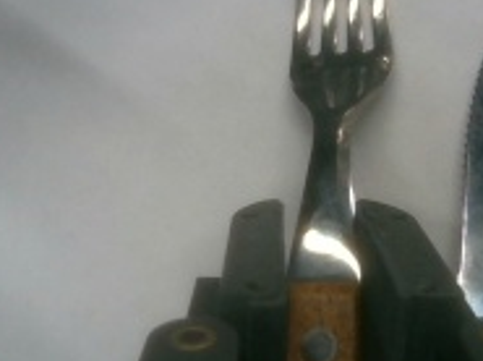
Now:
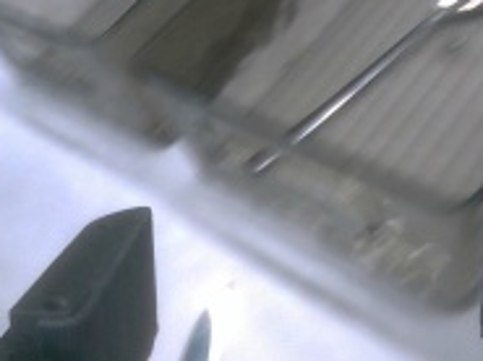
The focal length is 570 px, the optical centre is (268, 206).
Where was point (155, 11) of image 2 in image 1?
out of view
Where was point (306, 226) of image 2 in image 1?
out of view
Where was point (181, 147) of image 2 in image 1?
out of view
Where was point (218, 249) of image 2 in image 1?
out of view
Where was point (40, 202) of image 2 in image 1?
out of view
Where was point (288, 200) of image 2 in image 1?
out of view
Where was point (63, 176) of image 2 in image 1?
out of view
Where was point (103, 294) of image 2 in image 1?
on the gripper
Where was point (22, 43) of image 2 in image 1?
out of view
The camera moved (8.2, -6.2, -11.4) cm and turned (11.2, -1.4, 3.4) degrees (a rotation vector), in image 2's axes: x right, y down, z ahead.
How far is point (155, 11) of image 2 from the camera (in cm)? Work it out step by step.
Match in image 1: out of view, so can't triangulate
Estimated depth: about 26.3 cm
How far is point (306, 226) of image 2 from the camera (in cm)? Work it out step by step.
Match in image 1: out of view, so can't triangulate
Estimated depth: about 24.5 cm
